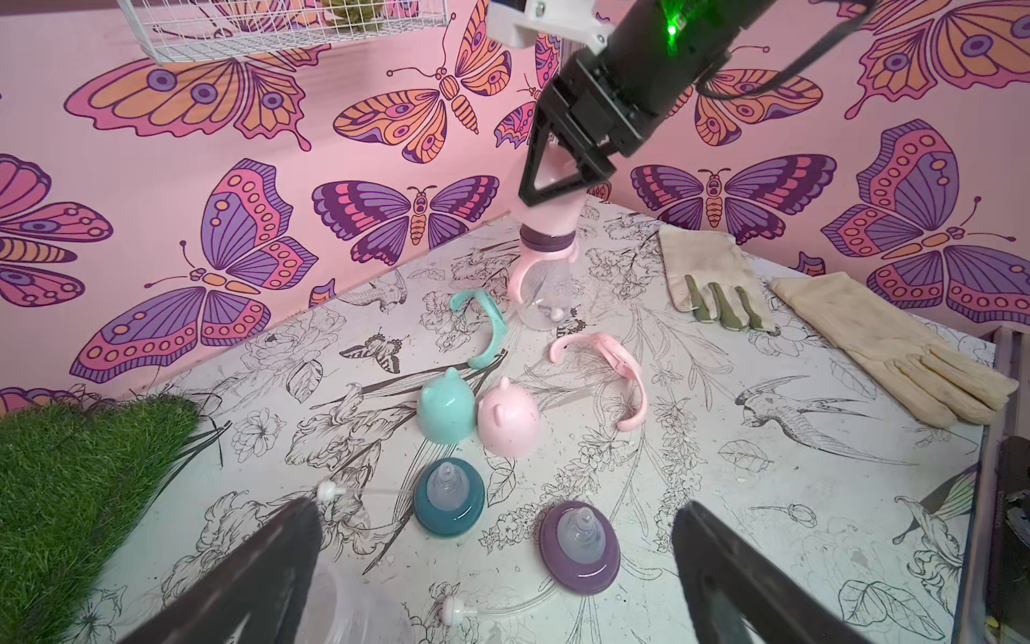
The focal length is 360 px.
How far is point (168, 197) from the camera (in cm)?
43.0
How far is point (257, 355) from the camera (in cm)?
50.6
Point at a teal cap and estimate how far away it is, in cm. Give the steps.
Pixel: (445, 410)
Endpoints: (428, 381), (464, 438)
Apparent span = √((464 − 428)² + (438 − 381)²) = 67 px
Real span ≈ 6.9 cm
Distance from the camera = focal length × real span / apparent span = 360 × 6.9 / 67 = 37.1 cm
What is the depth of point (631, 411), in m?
0.41
